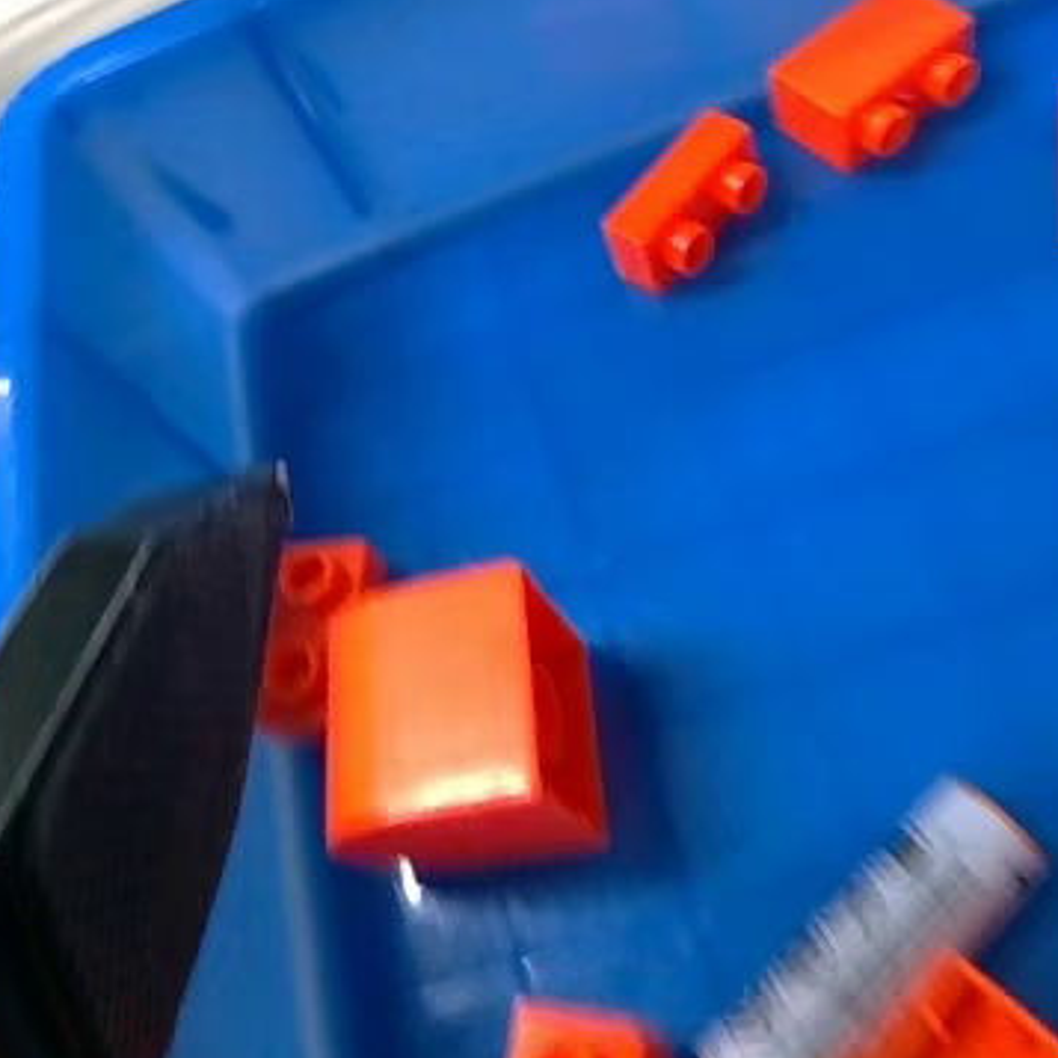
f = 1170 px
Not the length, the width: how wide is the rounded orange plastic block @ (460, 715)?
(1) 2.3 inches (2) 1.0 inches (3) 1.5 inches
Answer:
3
